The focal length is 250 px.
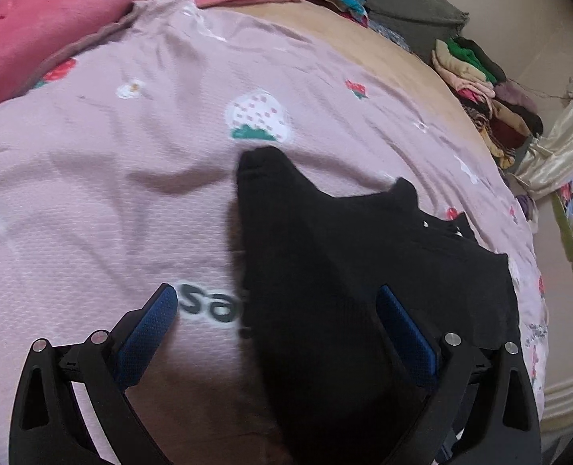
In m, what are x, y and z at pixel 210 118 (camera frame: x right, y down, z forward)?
(-0.062, -0.093, 0.178)

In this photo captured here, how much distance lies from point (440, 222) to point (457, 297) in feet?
0.308

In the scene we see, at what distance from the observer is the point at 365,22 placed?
97.6 centimetres

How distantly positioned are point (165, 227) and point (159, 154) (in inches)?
1.81

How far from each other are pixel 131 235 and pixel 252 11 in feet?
2.311

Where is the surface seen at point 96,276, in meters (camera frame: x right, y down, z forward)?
(-0.105, 0.027, 0.105)

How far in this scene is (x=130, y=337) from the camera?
0.067 meters

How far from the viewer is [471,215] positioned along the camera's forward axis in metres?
0.320

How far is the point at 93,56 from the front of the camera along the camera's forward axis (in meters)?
0.183

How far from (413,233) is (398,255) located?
0.120 feet

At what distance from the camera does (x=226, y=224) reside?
15.2cm

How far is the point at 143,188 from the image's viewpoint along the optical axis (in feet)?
0.408

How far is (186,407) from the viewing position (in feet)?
0.330

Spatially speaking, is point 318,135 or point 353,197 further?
point 318,135

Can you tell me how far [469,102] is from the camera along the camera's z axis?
105.1 cm

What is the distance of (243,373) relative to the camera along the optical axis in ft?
0.400

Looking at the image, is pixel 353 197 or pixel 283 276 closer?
pixel 283 276

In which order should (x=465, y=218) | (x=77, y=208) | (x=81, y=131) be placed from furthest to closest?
1. (x=465, y=218)
2. (x=81, y=131)
3. (x=77, y=208)

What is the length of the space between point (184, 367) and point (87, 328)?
2.35 inches

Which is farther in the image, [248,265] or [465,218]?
[465,218]

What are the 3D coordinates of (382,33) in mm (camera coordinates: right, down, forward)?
(633, -1243, 1083)

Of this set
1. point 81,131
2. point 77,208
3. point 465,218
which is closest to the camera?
point 77,208

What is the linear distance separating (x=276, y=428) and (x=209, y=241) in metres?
0.124
